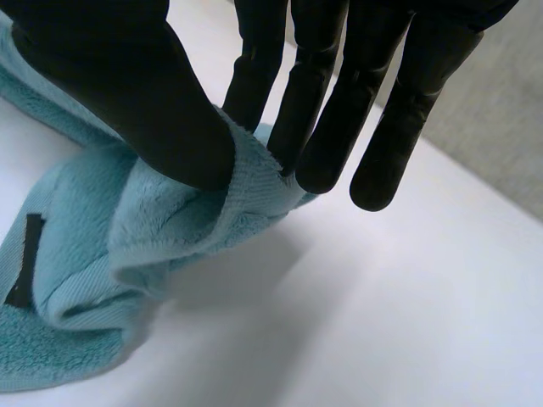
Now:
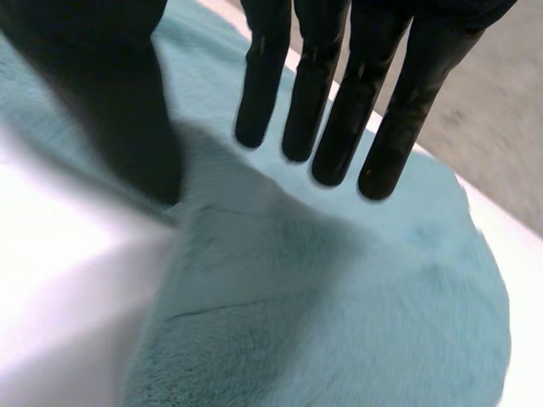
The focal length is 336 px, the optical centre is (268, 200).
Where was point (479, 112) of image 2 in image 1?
[453, 89]
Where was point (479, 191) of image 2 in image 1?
[457, 161]
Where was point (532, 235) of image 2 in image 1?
[502, 198]
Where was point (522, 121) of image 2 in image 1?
[491, 96]
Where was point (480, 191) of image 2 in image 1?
[458, 161]
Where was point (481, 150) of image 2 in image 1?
[456, 124]
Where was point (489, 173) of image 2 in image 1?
[465, 144]
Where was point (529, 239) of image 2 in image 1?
[497, 203]
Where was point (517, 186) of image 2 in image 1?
[489, 155]
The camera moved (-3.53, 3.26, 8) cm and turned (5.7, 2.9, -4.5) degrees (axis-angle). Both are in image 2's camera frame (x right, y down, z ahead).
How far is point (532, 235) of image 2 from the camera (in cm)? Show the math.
In image 1: (502, 198)
Lens distortion: small
Without the rotation = (502, 198) rotated by (-5.7, -2.9, 4.5) degrees = (477, 248)
Disparity in x = 477 - 532 = -55 px
Pixels from centre = 477 - 268 = 209 px
Depth = (focal length * move right - pixels from centre * move ahead) / disparity = (336 * (-3.53) - 209 * 8) / (-55) = (-1186.08 - 1672) / (-55) = -2858.08 / (-55) = 52.0 cm
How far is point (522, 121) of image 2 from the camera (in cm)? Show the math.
In image 1: (491, 96)
Lens distortion: small
Without the rotation = (491, 96) rotated by (-5.7, -2.9, 4.5) degrees = (468, 150)
Disparity in x = 468 - 522 = -54 px
Pixels from centre = 468 - 268 = 200 px
Depth = (focal length * move right - pixels from centre * move ahead) / disparity = (336 * (-3.53) - 200 * 8) / (-54) = (-1186.08 - 1600) / (-54) = -2786.08 / (-54) = 51.6 cm
